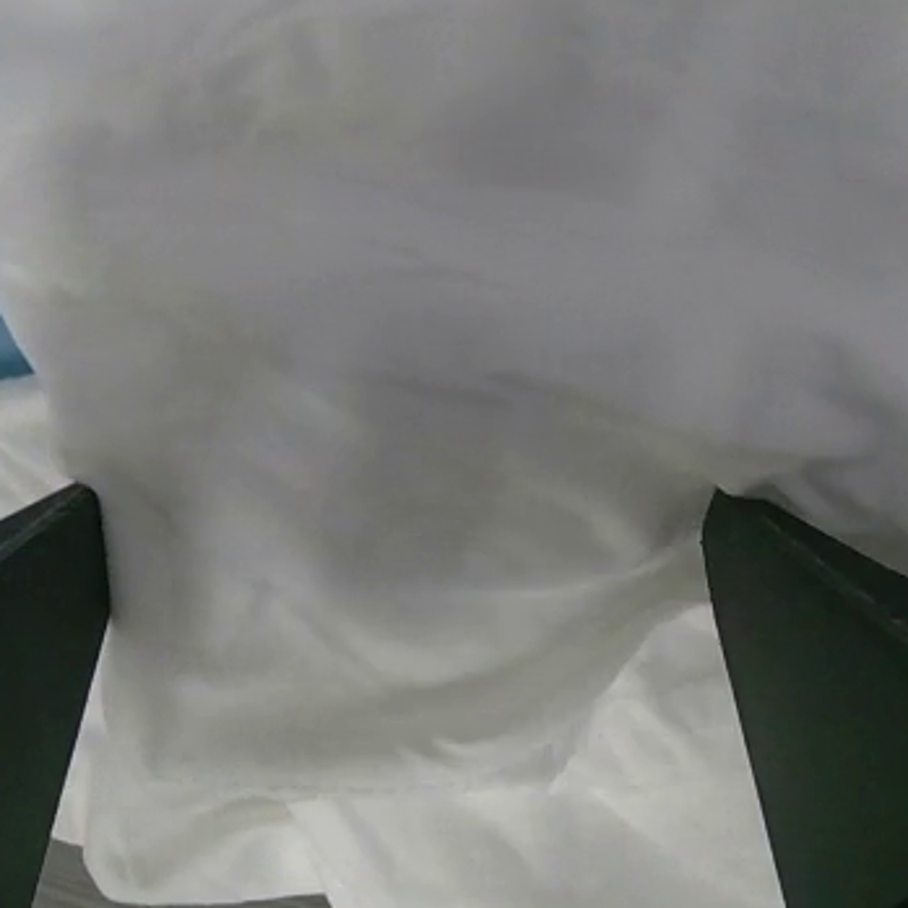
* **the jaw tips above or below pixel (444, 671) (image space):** above
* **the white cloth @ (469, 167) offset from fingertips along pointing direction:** 0.024 meters
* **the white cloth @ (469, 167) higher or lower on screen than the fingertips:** higher
